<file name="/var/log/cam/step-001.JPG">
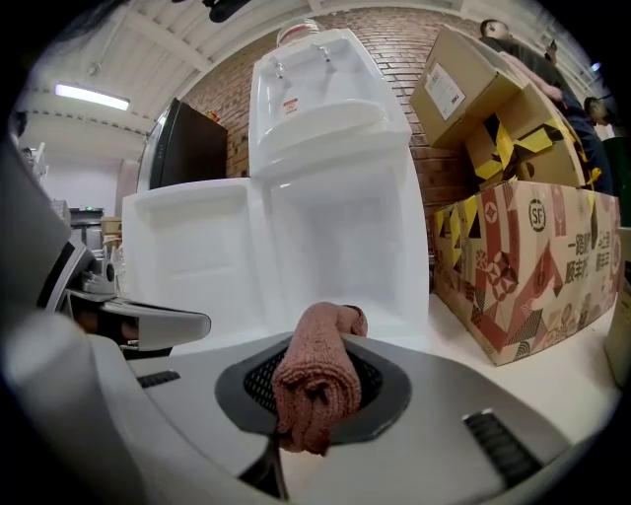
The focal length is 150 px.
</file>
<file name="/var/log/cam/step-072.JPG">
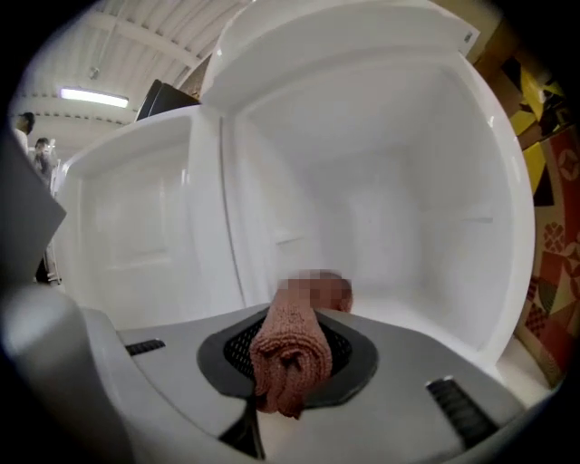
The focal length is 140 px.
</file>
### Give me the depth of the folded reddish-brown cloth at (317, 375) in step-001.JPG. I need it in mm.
About 56 millimeters

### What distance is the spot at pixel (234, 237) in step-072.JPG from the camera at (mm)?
About 122 millimeters

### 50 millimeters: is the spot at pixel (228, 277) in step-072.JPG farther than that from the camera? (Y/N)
Y

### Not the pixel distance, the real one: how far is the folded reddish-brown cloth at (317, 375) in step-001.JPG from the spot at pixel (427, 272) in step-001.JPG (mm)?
About 245 millimeters

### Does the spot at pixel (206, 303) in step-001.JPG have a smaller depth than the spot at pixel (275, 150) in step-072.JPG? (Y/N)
N

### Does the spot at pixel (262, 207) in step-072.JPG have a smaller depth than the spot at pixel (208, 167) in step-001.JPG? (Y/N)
Y

